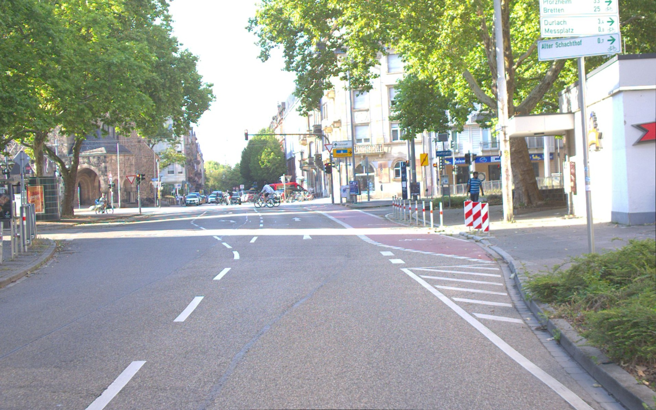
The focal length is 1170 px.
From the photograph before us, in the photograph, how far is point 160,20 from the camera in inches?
3067

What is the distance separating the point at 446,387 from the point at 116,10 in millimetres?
62572

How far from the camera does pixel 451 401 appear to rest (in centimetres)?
842

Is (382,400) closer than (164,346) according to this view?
Yes

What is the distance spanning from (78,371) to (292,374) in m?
1.90

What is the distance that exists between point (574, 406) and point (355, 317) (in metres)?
5.72

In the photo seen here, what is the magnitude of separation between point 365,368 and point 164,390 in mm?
1827

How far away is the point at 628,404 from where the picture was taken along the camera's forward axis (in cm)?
800

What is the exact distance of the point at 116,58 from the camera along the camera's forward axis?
6300 cm

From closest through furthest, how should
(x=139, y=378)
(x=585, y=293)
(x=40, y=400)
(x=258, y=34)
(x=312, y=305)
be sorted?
(x=40, y=400) → (x=139, y=378) → (x=585, y=293) → (x=312, y=305) → (x=258, y=34)

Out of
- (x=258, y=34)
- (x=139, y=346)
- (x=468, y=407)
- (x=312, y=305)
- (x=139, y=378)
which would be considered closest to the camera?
(x=468, y=407)

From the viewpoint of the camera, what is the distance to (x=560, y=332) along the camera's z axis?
11833 millimetres

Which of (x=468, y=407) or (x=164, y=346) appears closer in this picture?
(x=468, y=407)

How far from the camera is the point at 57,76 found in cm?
6139

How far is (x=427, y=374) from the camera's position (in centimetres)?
962

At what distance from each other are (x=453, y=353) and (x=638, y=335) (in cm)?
230

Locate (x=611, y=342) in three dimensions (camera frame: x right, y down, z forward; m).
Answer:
(2.18, 1.08, 8.94)

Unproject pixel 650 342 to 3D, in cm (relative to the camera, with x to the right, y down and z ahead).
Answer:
(243, 105, 878)

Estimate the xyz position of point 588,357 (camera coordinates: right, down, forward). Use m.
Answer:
(2.20, 1.30, 9.79)

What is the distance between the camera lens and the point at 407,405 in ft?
27.2

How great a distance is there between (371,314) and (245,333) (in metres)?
2.24

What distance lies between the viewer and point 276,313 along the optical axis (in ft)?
47.6

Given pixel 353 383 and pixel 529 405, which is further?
pixel 353 383
